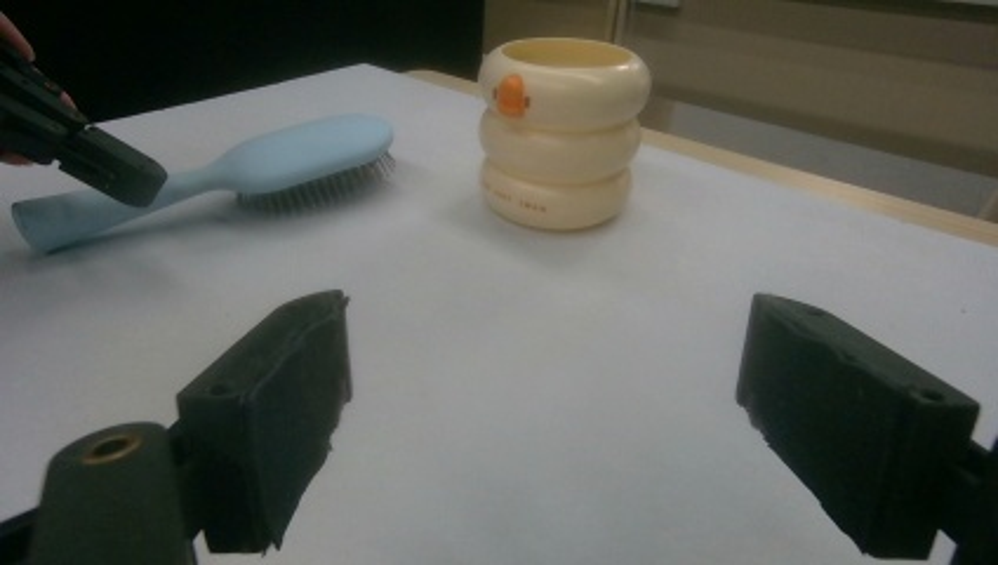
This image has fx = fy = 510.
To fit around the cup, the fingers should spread 4 inches.
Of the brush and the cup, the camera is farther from the brush.
